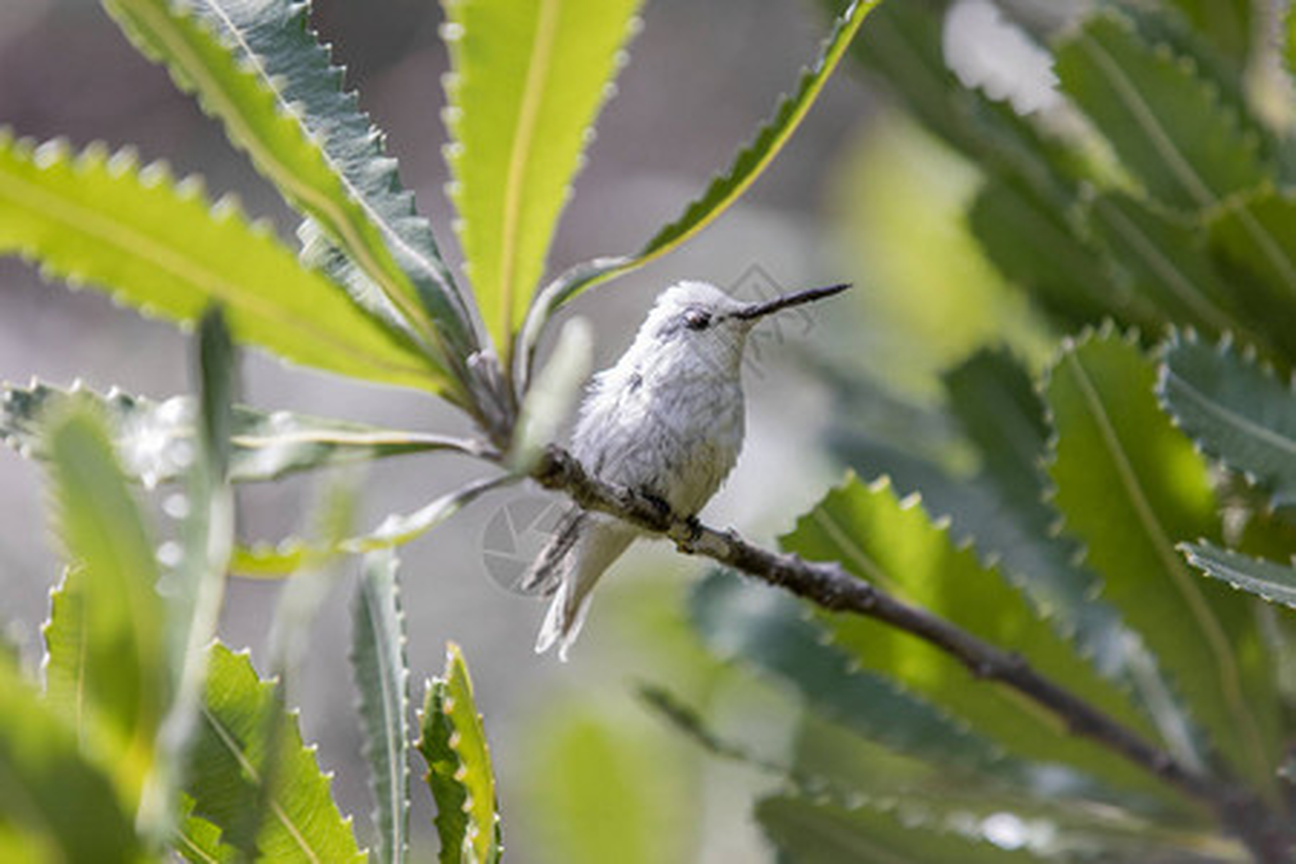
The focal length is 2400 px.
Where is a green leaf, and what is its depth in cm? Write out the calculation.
Pixel: (1144, 531)
Endpoints: (1069, 347), (1265, 784)
Span in pixels = √((1265 − 1069)² + (784 − 347)²) = 479 px
Actual span ≈ 9.9 cm
Distance from the camera = focal length × actual span ÷ span in pixels = 2400 × 9.9 ÷ 479 = 49.6 cm
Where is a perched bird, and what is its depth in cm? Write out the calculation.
Pixel: (655, 436)
Endpoints: (537, 652), (732, 298)
Span in pixels = √((732 − 537)² + (652 − 298)²) = 404 px
Actual span ≈ 8.2 cm
Distance from the camera = focal length × actual span ÷ span in pixels = 2400 × 8.2 ÷ 404 = 48.7 cm
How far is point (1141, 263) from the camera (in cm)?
53.3
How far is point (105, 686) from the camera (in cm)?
33.6
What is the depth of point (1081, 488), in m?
0.49
